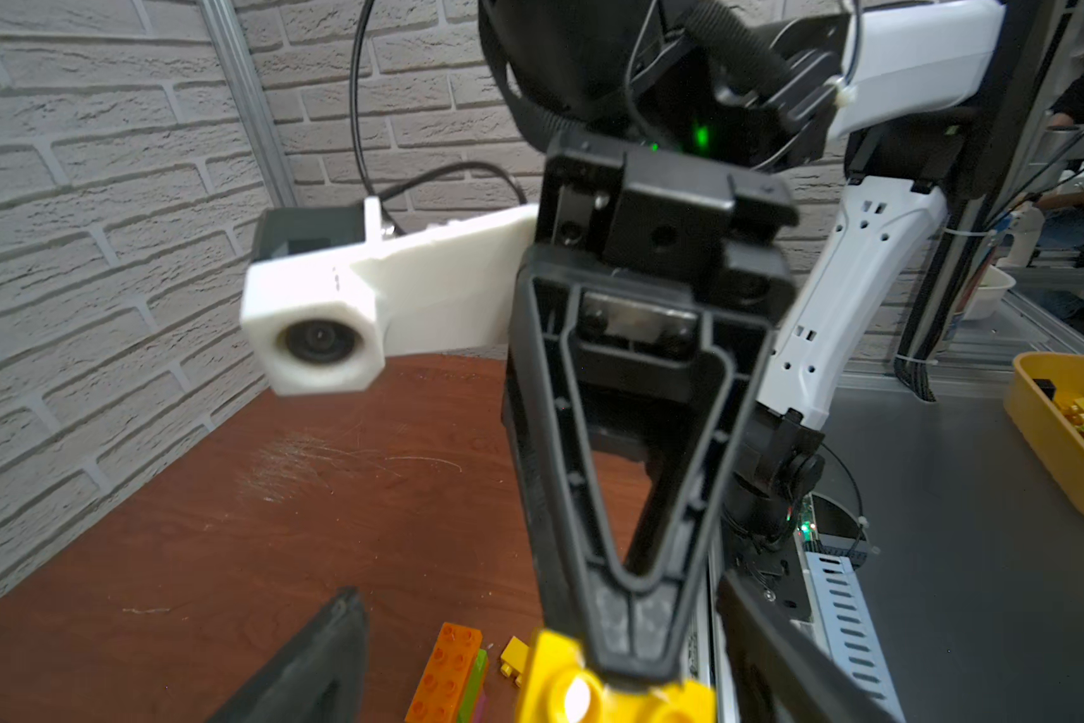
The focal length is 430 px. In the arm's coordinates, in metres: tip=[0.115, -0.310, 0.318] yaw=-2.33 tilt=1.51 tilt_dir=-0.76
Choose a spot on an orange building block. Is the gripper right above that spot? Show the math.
Orange building block: pixel (445, 677)
Spot straight below the gripper: (548, 596)
Offset right in the image ≈ -0.095 m
Offset up in the image ≈ 0.097 m (measured in the arm's xy plane; from this camera angle, the point appears below the landing spot)
Image right, in the arm's axes = (cos(yaw), sin(yaw)) = (cos(-2.33), sin(-2.33)) = (-0.688, -0.725)
Image up, in the arm's axes = (-sin(yaw), cos(yaw)) = (0.725, -0.688)
Move = offset right × image right + offset up × image up = -0.095 × (-0.688, -0.725) + 0.097 × (0.725, -0.688) = (0.136, 0.002) m
New position = tip + move = (0.115, -0.310) + (0.136, 0.002) = (0.251, -0.308) m
Length of the move = √(0.136² + 0.002²) = 0.136 m
Lined up (within 0.02 m)? 0.136 ≥ 0.02, so no
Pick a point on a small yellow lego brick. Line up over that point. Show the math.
Small yellow lego brick: pixel (563, 695)
Spot straight below the gripper: (548, 596)
Offset right in the image ≈ 0.004 m
Offset up in the image ≈ -0.023 m
Image right, in the arm's axes = (cos(yaw), sin(yaw)) = (cos(-2.33), sin(-2.33)) = (-0.688, -0.725)
Image up, in the arm's axes = (-sin(yaw), cos(yaw)) = (0.725, -0.688)
Move = offset right × image right + offset up × image up = 0.004 × (-0.688, -0.725) + (-0.023) × (0.725, -0.688) = (-0.019, 0.013) m
New position = tip + move = (0.115, -0.310) + (-0.019, 0.013) = (0.096, -0.297) m
Length of the move = √((-0.019)² + 0.013²) = 0.023 m
Already lined up (within 0.02 m)? 0.023 ≥ 0.02, so no
